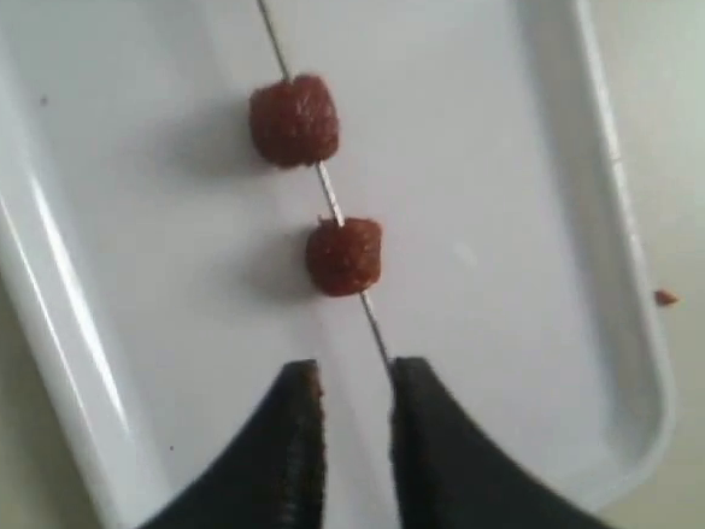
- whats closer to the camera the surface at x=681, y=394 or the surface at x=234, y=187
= surface at x=234, y=187
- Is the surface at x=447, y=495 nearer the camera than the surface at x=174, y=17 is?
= yes
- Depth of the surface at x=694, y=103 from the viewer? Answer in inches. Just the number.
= 8.8
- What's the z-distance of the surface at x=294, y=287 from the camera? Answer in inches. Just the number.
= 7.3
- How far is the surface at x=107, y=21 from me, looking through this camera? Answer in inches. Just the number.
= 6.4
